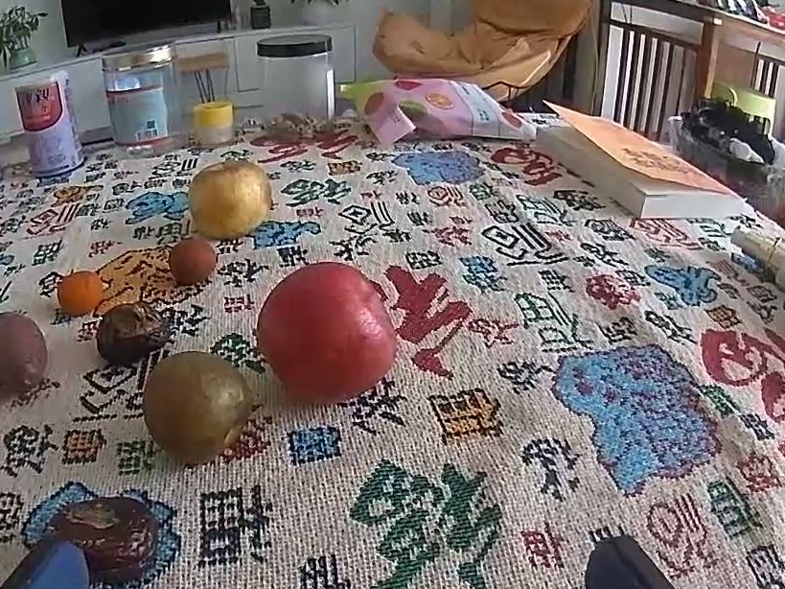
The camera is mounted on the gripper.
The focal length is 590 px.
Question: The green-brown round fruit seen at 198,400 lands on which side, left or right, if the image is flipped side-to-side?
Answer: right

Question: With the camera turning rightward, would whatever is at the centre of the current view leave the shot earlier or later than the dark wrinkled fruit seen at 113,530?
Answer: later

